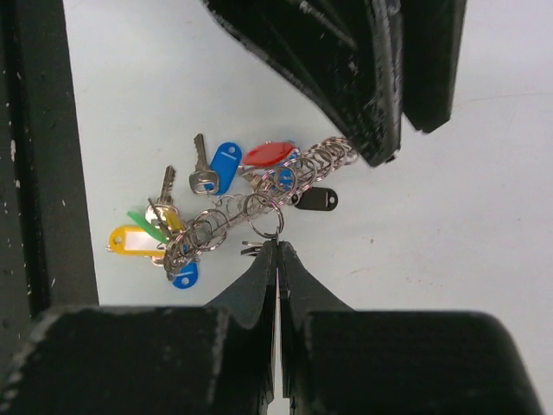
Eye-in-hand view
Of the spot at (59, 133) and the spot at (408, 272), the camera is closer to the spot at (59, 133).
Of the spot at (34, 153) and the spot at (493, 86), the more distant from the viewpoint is the spot at (493, 86).
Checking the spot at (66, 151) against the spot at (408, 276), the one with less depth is the spot at (66, 151).
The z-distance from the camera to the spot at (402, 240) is 358mm.
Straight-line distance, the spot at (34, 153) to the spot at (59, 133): 23mm.
